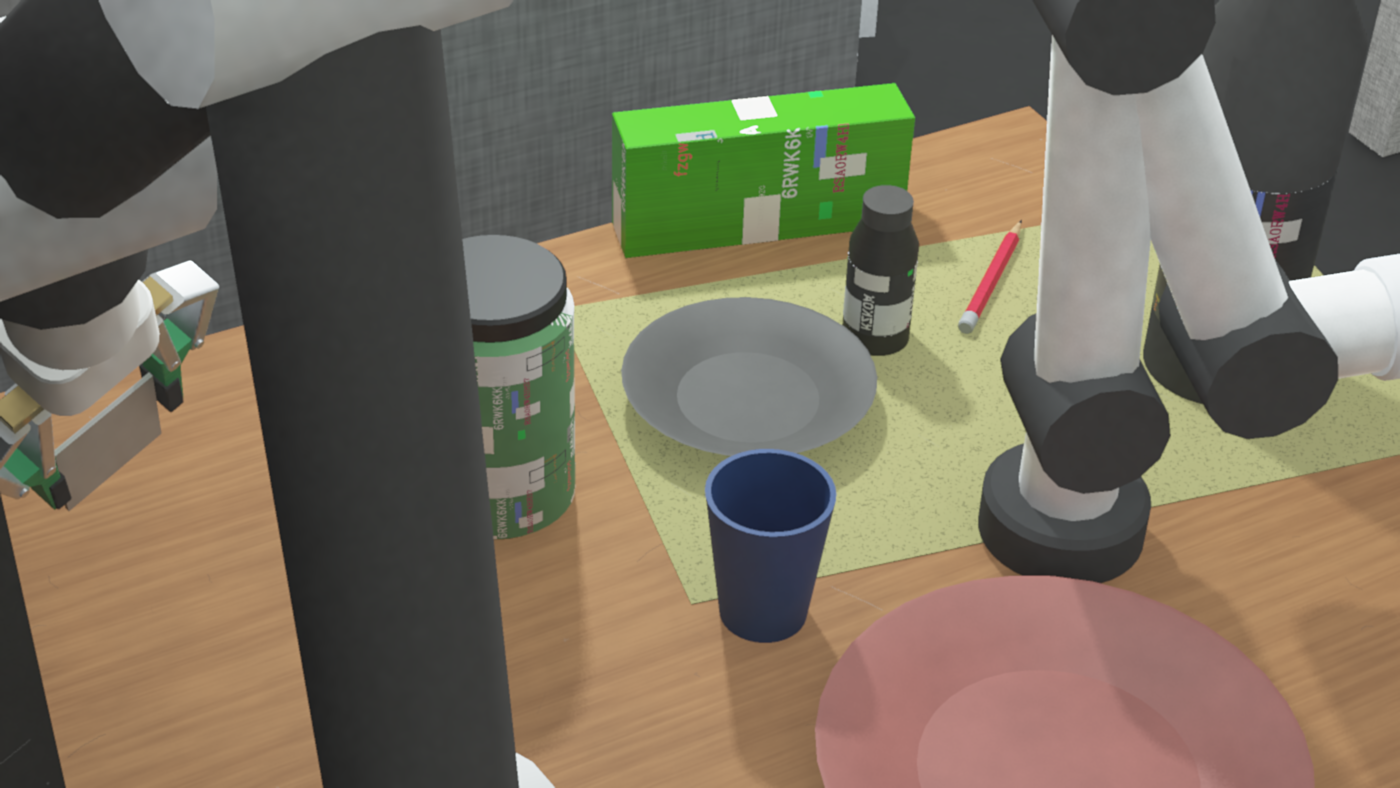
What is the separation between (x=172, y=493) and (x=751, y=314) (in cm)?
36.4

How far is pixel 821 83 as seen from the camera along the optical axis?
72.98 inches

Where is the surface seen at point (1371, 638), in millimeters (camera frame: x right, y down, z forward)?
(360, 131, 1220)

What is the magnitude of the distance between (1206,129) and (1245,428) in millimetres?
179

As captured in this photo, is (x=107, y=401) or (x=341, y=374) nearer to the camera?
(x=341, y=374)

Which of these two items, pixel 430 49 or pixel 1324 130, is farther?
pixel 1324 130

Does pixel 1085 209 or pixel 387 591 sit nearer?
pixel 387 591

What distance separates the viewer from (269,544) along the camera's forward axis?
1.253 metres

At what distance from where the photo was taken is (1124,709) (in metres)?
1.169

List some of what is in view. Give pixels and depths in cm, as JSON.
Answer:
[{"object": "bottle", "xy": [882, 271], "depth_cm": 135.6}, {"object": "pencil", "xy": [989, 280], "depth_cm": 144.5}]

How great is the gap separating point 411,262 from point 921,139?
93.0 centimetres

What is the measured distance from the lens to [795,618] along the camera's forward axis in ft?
3.928

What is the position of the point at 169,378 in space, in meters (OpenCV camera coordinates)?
(-0.243, -0.007, 1.044)

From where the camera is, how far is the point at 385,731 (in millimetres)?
802

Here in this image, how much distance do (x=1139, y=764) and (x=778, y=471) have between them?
0.777ft

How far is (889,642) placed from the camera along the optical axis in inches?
46.51

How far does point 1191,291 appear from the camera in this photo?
1144mm

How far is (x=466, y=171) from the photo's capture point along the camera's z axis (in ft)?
5.679
